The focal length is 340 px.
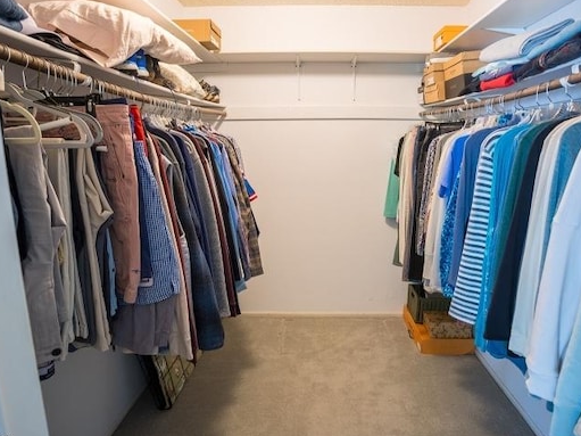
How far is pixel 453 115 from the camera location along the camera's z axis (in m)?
2.09

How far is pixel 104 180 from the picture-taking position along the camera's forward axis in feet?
3.43

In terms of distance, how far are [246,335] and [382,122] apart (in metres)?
1.89

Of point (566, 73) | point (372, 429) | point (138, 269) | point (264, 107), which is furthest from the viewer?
point (264, 107)

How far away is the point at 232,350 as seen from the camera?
235 cm

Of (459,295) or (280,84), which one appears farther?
(280,84)

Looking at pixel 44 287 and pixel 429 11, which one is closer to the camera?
pixel 44 287

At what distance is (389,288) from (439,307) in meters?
0.48

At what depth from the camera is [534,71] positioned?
49.0 inches

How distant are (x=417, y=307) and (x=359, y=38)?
196 cm

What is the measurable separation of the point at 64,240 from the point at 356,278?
7.13ft

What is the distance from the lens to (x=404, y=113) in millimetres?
2433

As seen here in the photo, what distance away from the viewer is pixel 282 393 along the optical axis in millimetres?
1906

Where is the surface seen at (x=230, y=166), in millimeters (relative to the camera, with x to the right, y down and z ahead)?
(-312, -272, 1792)

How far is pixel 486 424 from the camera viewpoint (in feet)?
5.35

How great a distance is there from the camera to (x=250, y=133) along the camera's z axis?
8.48 ft

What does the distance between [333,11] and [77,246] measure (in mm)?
2223

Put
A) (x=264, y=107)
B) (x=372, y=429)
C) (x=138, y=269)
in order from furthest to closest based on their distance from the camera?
(x=264, y=107) > (x=372, y=429) > (x=138, y=269)

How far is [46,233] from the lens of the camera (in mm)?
809

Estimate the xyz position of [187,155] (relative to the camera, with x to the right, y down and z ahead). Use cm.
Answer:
(-40, -25, 134)

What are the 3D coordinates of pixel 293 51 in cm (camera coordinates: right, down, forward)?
(3, -114, 227)

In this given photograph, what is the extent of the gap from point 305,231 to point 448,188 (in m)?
1.41

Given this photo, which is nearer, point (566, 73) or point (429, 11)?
point (566, 73)
